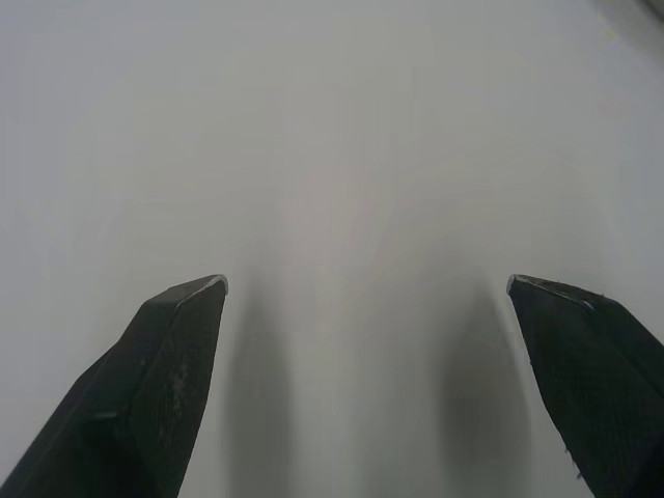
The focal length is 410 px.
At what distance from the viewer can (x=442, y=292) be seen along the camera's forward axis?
0.111 meters

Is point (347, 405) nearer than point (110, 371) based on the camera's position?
No

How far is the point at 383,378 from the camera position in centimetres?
10.7

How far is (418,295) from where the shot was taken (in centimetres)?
11.1

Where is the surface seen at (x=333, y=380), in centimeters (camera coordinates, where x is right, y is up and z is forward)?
(-0.1, -3.5, 10.7)

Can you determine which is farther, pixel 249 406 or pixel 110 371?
pixel 249 406

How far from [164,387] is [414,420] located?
0.206 ft

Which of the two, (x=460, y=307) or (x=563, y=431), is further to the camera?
(x=460, y=307)

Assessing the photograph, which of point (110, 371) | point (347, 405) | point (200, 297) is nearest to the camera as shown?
point (110, 371)

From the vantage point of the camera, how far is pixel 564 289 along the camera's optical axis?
82 millimetres

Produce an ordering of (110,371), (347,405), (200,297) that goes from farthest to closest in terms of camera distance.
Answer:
(347,405), (200,297), (110,371)

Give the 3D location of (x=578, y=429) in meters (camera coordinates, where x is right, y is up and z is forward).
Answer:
(0.043, -0.032, 0.072)

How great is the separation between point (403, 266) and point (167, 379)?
0.227 ft

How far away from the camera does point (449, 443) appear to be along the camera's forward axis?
0.325ft

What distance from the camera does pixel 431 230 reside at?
11.7cm

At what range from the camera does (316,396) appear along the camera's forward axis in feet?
0.349

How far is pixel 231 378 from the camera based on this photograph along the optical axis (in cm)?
11.0

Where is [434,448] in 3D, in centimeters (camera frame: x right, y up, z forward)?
(2.4, -4.9, 9.8)

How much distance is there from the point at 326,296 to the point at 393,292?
0.019m

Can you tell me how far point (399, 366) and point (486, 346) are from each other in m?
0.023

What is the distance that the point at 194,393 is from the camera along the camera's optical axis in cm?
7.7

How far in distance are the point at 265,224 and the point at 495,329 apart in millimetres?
72
